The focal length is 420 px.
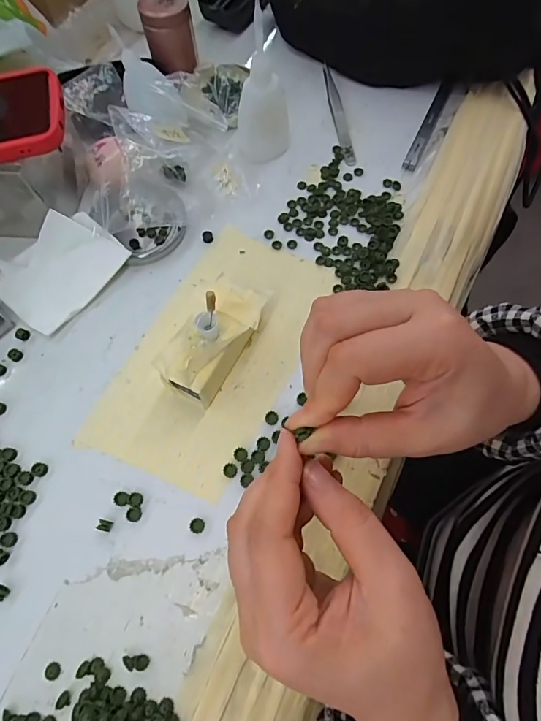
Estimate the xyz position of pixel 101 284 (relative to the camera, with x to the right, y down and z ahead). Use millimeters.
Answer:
(-130, -58, 325)

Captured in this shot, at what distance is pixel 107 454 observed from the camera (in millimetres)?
283

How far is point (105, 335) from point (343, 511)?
222 mm

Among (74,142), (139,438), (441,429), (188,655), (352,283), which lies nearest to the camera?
(441,429)

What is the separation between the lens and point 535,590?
0.195 metres

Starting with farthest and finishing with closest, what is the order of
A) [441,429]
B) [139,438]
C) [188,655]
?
1. [139,438]
2. [188,655]
3. [441,429]

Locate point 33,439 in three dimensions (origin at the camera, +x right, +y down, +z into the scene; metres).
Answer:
(-0.160, 0.053, 0.288)

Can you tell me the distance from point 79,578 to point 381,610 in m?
0.184

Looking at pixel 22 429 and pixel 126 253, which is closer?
pixel 22 429

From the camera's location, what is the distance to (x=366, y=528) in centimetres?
17.4

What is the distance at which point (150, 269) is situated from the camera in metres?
0.339

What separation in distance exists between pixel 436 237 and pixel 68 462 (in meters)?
0.316

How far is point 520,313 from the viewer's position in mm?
242

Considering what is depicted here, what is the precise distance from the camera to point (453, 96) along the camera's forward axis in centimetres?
39.6

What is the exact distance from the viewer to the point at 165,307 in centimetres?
32.6

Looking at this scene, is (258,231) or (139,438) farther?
(258,231)

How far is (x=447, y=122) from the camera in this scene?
38.6 cm

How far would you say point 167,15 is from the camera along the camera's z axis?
368 millimetres

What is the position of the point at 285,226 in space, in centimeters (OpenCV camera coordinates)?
(1.2, -11.1, 34.9)

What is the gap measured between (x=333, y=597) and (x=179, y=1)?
0.470 metres

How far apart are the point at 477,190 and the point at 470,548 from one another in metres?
0.284

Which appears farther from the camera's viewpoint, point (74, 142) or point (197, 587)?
point (74, 142)
